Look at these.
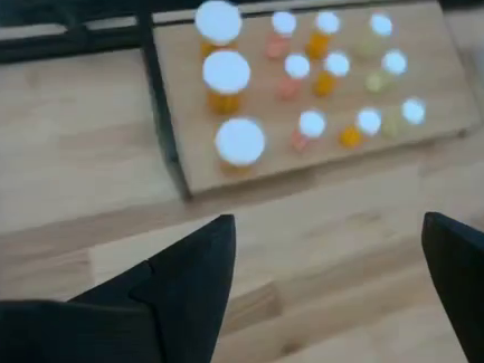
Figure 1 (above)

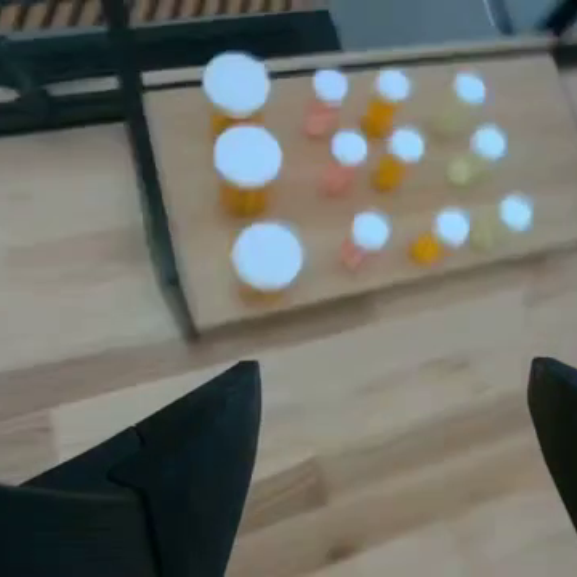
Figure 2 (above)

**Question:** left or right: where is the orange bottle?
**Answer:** right

